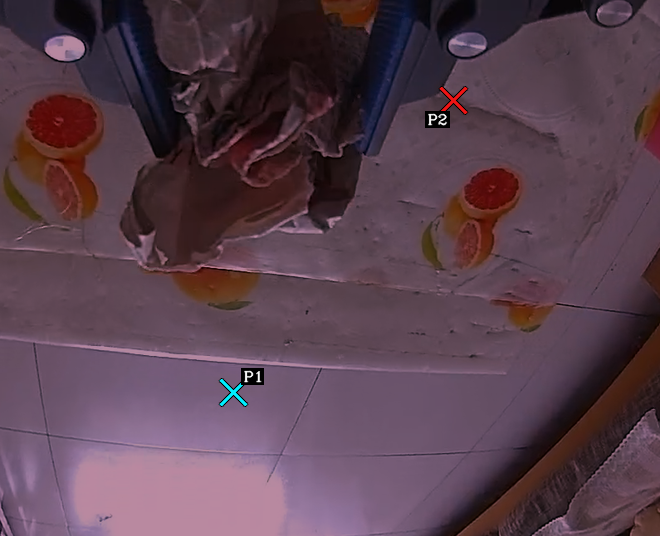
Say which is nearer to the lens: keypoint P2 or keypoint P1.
Keypoint P2.

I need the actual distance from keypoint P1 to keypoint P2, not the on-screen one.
0.92 metres.

